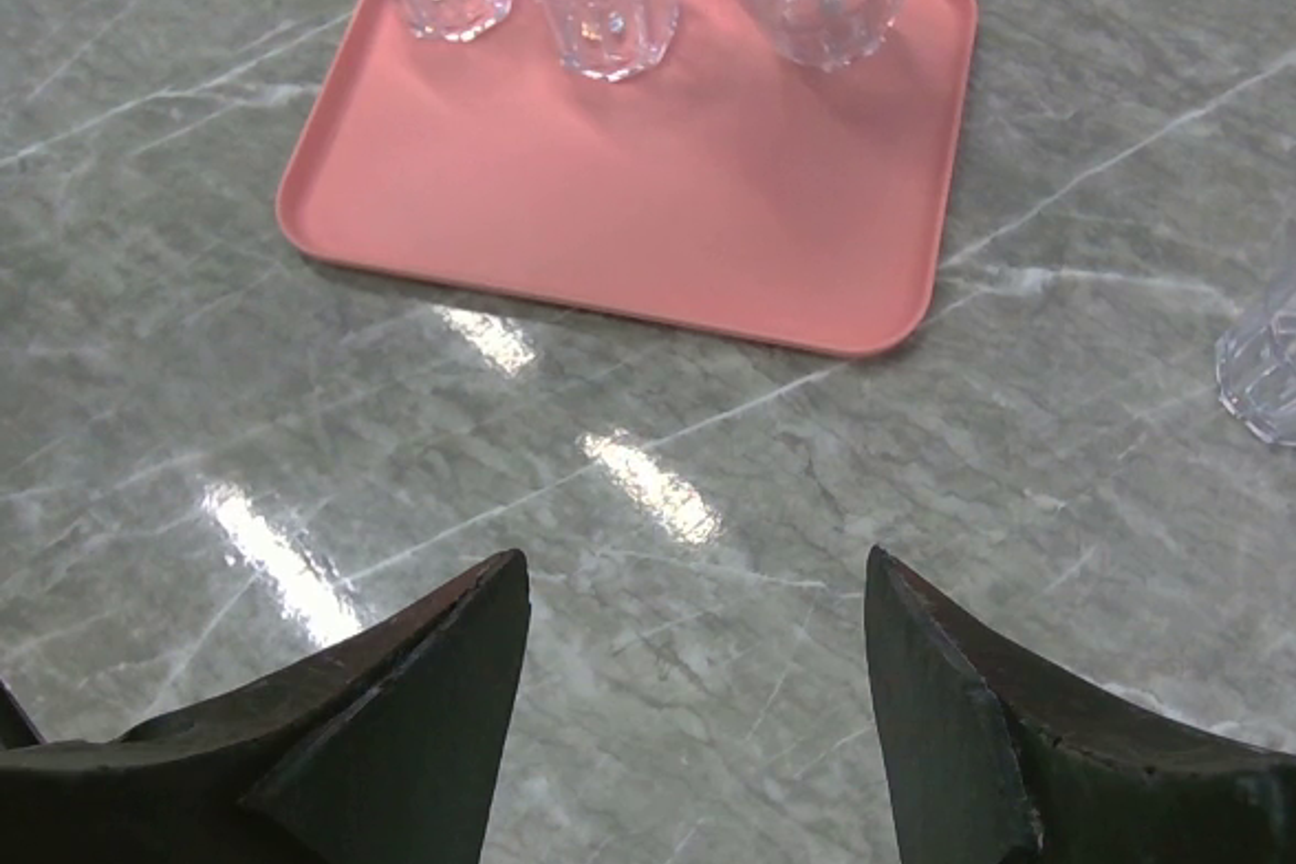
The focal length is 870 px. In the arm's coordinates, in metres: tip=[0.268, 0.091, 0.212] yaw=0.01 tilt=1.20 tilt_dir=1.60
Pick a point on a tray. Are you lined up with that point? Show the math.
Tray: pixel (746, 195)
Where the gripper would land if it went straight down: (736, 677)
Gap right in the image ≈ 0.004 m
Gap up in the image ≈ 0.219 m
Image right, in the arm's axes = (cos(yaw), sin(yaw)) = (cos(0.01), sin(0.01)) = (1.000, 0.010)
Image up, in the arm's axes = (-sin(yaw), cos(yaw)) = (-0.010, 1.000)
Move = gap right * image right + gap up * image up = 0.004 * (1.000, 0.010) + 0.219 * (-0.010, 1.000) = (0.002, 0.219) m
Goal = tip + move = (0.268, 0.091) + (0.002, 0.219) = (0.270, 0.310) m
Length of the move = sqrt(0.002^2 + 0.219^2) = 0.219 m
Lined up (within 0.02 m)? 0.219 >= 0.02, so no
